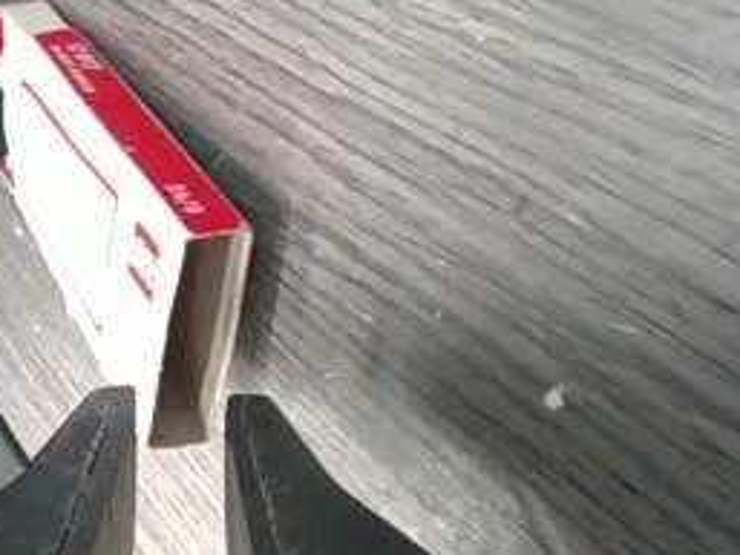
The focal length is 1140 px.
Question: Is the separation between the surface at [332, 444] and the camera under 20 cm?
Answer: yes

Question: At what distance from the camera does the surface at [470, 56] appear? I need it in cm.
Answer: 12.1

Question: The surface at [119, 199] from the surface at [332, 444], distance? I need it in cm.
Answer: 4.8

